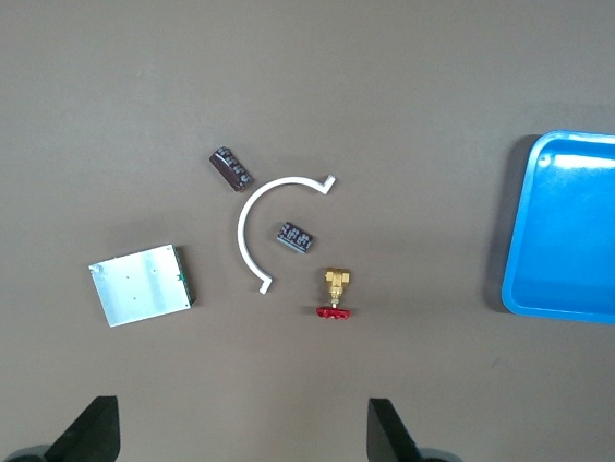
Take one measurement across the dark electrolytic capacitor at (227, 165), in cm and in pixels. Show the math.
True size ~ 6.5 cm
Edges: (216, 151), (246, 187)
Size in pixels = sqrt((246 - 216)**2 + (187 - 151)**2) = 47 px
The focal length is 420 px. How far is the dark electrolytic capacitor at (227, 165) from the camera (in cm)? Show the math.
Depth = focal length * true size / size in pixels = 420 * 6.5 / 47 = 58.1 cm
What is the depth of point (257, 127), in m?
0.61
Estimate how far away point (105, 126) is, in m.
0.62
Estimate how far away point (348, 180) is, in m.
0.62
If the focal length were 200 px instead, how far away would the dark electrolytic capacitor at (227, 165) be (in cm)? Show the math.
Depth = focal length * true size / size in pixels = 200 * 6.5 / 47 = 27.7 cm
